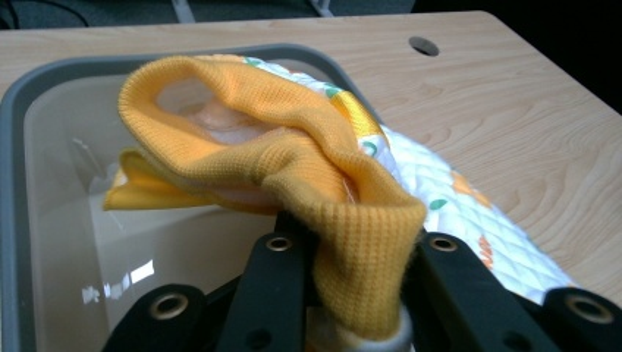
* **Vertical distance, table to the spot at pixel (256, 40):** 0 cm.
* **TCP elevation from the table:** 13 cm.
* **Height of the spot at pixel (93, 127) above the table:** 5 cm.
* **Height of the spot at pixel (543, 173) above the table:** 0 cm.
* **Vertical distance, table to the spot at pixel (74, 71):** 9 cm.
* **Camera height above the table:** 22 cm.
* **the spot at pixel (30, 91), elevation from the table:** 9 cm.
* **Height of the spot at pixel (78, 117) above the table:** 6 cm.
